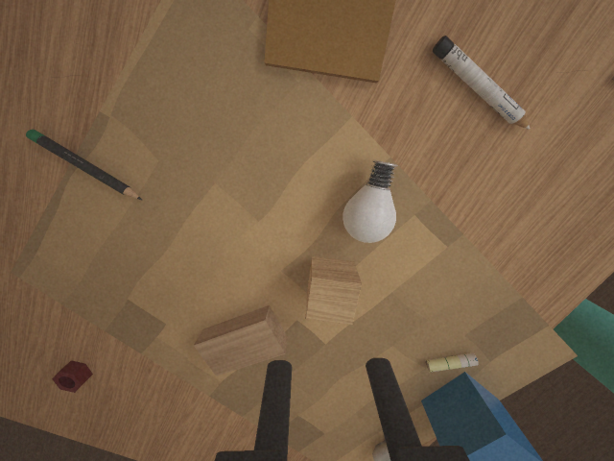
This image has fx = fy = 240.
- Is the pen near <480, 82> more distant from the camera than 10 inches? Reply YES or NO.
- NO
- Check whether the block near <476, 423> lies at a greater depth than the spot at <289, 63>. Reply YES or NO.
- YES
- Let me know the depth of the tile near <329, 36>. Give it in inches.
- The depth is 5.9 inches.
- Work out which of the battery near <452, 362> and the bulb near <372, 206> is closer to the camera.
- Looks like the bulb.
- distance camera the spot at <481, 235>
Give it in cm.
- Roughly 19.6 centimetres.
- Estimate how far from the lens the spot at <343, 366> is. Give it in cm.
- 24.6 centimetres, roughly.
